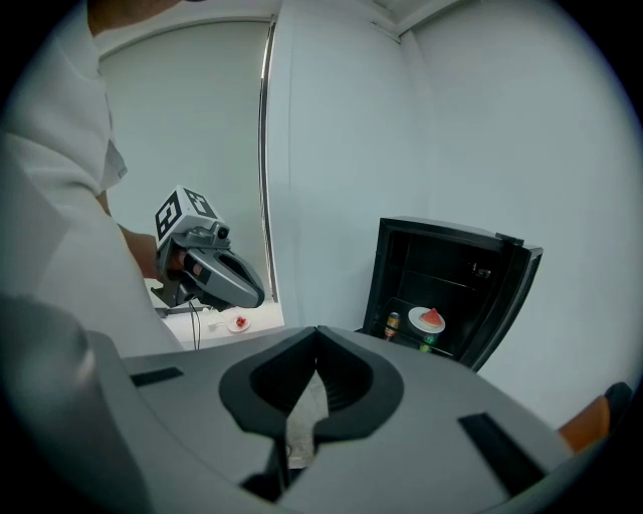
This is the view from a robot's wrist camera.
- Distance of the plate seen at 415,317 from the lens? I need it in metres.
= 0.528
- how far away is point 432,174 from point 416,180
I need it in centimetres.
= 14.0
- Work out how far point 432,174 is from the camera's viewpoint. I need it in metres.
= 0.880
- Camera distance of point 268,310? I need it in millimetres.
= 995
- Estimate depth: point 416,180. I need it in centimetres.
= 92.1
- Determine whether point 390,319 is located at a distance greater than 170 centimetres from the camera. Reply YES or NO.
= NO
